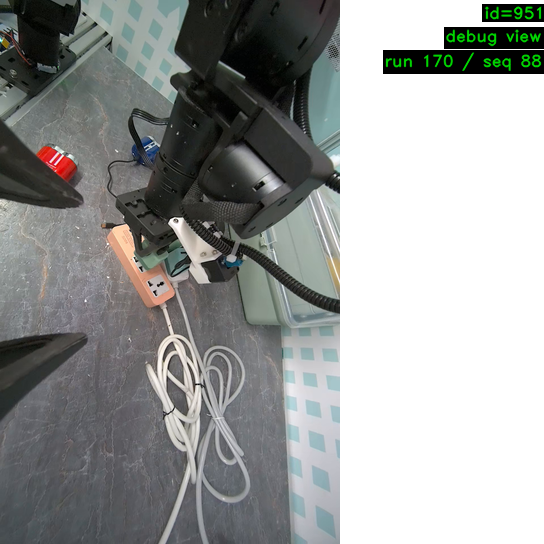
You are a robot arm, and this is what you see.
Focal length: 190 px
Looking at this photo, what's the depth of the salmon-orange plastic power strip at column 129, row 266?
34.2 cm or so.

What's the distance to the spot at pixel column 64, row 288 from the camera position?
Maybe 29.8 cm.

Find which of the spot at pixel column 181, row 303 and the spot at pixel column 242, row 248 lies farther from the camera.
The spot at pixel column 181, row 303.

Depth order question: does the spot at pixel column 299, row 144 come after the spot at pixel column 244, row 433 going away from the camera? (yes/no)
no

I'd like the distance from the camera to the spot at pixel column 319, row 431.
43.8 cm from the camera.

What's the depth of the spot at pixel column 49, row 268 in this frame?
Maybe 29.6 cm.

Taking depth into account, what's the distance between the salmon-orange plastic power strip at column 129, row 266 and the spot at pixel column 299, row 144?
Approximately 28.0 cm.

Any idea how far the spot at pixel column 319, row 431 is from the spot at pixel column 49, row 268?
That's roughly 63.8 cm.

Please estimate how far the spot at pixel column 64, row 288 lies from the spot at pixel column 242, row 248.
Looks like 25.5 cm.

